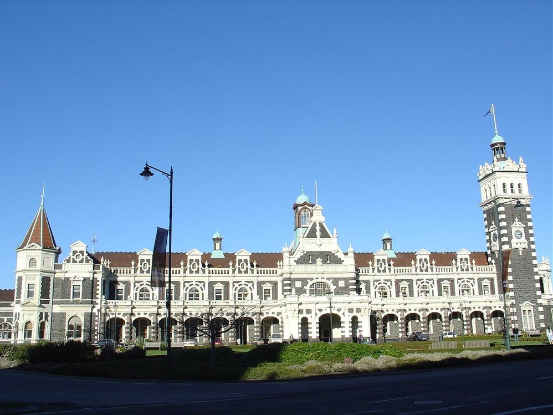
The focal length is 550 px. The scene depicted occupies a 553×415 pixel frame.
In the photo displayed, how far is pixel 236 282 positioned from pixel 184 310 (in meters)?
8.07

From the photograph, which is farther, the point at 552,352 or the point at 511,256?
the point at 511,256

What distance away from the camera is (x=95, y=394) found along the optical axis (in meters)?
21.4

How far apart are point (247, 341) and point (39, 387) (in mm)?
48285

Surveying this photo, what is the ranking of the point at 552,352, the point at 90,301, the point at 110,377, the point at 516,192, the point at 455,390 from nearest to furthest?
the point at 455,390 < the point at 110,377 < the point at 552,352 < the point at 90,301 < the point at 516,192

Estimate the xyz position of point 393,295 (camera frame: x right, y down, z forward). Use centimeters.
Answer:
(1640, 1233, 7669)

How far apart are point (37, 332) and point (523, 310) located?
203ft

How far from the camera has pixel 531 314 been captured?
243 ft

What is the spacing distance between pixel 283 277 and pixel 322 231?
7.86m

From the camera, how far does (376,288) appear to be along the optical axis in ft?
252

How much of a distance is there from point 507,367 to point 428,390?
1156 centimetres

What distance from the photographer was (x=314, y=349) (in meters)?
32.2

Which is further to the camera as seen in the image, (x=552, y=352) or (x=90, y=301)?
(x=90, y=301)

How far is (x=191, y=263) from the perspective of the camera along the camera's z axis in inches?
2911

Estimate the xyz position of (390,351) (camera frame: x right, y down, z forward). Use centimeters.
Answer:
(682, 858, 3266)

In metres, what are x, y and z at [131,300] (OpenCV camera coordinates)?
(-18.06, 11.56, 68.06)

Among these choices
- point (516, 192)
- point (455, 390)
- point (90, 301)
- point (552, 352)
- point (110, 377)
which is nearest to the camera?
point (455, 390)

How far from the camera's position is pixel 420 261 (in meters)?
78.9

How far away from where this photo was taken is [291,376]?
2723cm

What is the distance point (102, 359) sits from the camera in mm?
36562

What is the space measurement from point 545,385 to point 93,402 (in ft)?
51.7

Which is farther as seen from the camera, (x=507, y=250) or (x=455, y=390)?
(x=507, y=250)

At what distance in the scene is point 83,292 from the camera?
218 ft
